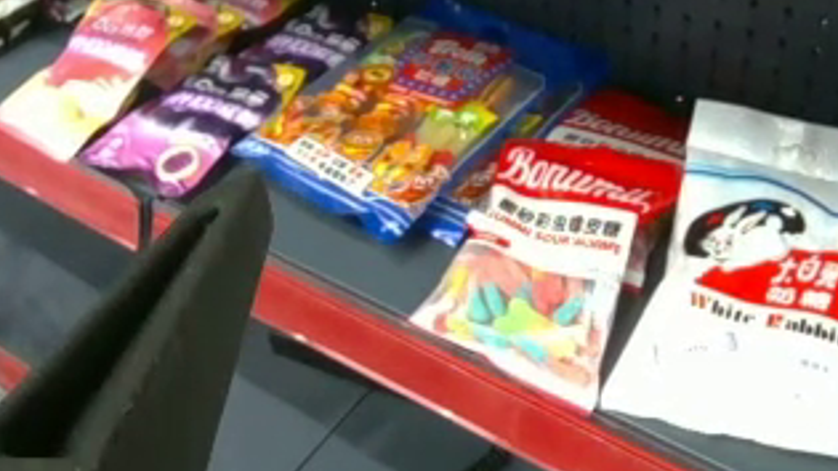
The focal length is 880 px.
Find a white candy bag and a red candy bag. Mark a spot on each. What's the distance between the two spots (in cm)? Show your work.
White candy bag: at (778, 302), depth: about 47.8 cm
Red candy bag: at (522, 299), depth: about 51.0 cm
Offset across the image: about 14.0 cm
Depth offset = 51.0 - 47.8 = 3.2 cm
Distance = sqrt(offset across the image^2 + depth offset^2) = sqrt(14.0^2 + 3.2^2) = 14.4 cm
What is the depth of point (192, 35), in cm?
72.2
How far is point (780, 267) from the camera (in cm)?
48.9
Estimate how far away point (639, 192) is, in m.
0.532
